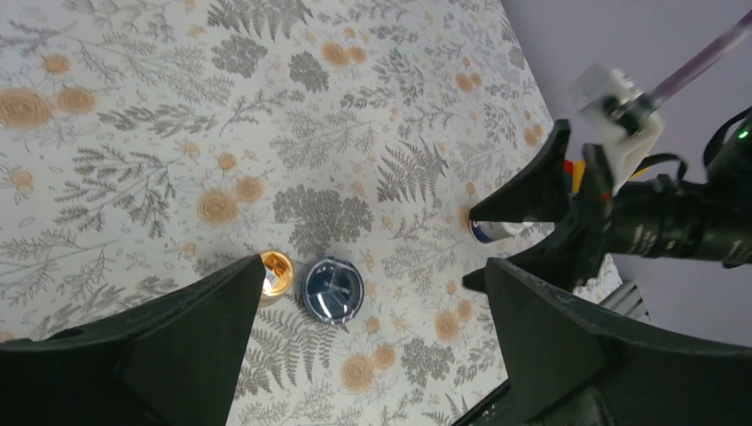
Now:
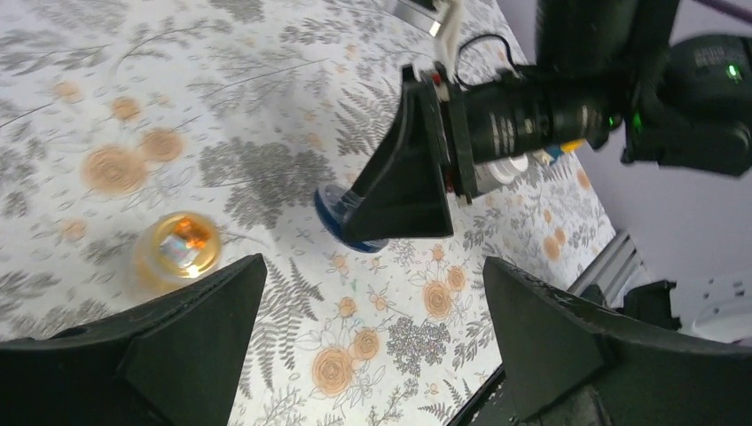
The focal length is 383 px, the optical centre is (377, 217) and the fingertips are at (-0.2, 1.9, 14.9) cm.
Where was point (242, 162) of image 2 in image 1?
[304, 205]
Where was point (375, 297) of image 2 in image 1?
[396, 319]
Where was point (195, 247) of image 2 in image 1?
[277, 275]
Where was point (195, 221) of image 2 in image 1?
[279, 256]
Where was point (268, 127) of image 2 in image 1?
[324, 177]
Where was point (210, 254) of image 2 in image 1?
[286, 281]
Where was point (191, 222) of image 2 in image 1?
[277, 257]
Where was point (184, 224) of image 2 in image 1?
[273, 258]
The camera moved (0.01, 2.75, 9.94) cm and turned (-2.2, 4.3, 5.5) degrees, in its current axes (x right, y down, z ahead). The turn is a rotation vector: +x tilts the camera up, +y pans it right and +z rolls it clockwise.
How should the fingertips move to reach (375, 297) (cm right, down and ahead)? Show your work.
In image 1: (396, 319)
Lens distortion: small
Without the rotation = (396, 319) rotated by (2.2, -4.3, -5.5) degrees = (376, 302)
Shift in y = 302 − 297 = 5 px, too small to triangulate
Depth ≈ 38.2 cm
Right of the camera = (x − centre x) × depth ÷ focal length = (375 − 377) × 38.2 ÷ 383 = -0.2 cm
Down from the camera = (y − centre y) × depth ÷ focal length = (297 − 217) × 38.2 ÷ 383 = 8.0 cm
From the fingertips = (right, down, depth) − fingertips = (-0.2, 8.0, 38.2) − (-0.2, 1.9, 14.9) = (0.0, 6.1, 23.3) cm
Between the fingers? no
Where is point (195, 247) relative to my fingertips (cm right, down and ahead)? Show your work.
In image 1: (277, 275)
Lens distortion: small
Without the rotation = (277, 275) rotated by (2.2, -4.3, -5.5) degrees = (252, 272)
Shift in x = 252 − 195 = 57 px
Pixels from centre = 252 − 377 = -125 px
Depth = (focal length × move right − pixels from centre × move ahead) ÷ shift = (383 × 0.01 − (-125) × 9.94) ÷ 57 = (3.83 − (-1242.5)) ÷ 57 = 1246.33 ÷ 57 = 21.9 cm
Right of the camera = (x − centre x) × depth ÷ focal length = (195 − 377) × 21.9 ÷ 383 = -10.4 cm
Down from the camera = (y − centre y) × depth ÷ focal length = (247 − 217) × 21.9 ÷ 383 = 1.7 cm
From the fingertips = (right, down, depth) − fingertips = (-10.4, 1.7, 21.9) − (-0.2, 1.9, 14.9) = (-10.2, -0.2, 7.0) cm
Between the fingers? no
